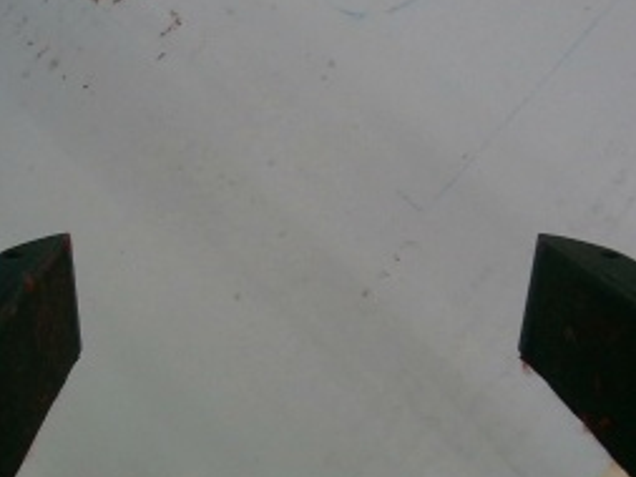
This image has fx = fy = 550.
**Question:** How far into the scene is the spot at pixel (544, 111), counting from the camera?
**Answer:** roughly 24.5 centimeters

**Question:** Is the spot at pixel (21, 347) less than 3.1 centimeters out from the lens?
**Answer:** nope

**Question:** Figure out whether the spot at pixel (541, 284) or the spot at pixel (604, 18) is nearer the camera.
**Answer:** the spot at pixel (541, 284)

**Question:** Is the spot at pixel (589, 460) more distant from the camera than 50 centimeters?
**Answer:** nope

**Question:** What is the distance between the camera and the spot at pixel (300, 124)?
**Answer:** roughly 24.1 centimeters

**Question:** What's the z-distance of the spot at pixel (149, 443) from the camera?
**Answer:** roughly 21.6 centimeters

